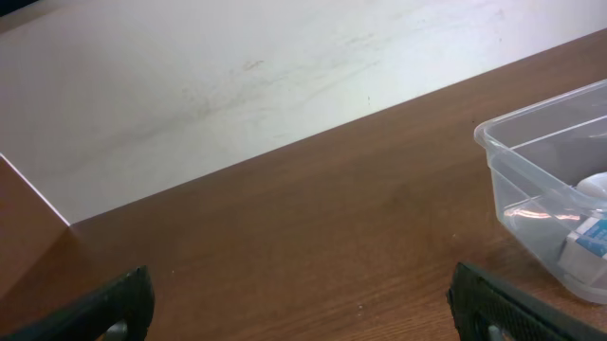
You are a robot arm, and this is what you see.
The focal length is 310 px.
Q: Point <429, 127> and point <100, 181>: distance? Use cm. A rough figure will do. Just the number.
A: 66
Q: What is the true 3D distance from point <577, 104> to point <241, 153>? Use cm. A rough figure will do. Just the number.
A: 53
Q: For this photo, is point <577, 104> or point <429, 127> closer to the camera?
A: point <577, 104>
